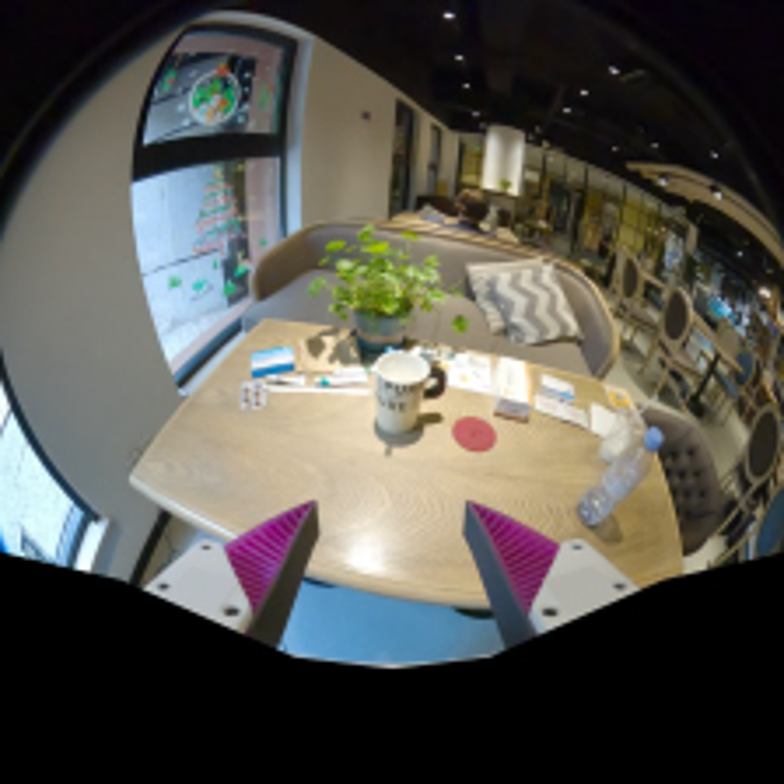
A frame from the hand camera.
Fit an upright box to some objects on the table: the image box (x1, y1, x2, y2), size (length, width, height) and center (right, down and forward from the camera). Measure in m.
- white mug: [374, 350, 448, 434]; [0.123, 0.094, 0.131]; [0.024, 0.008, 0.556] m

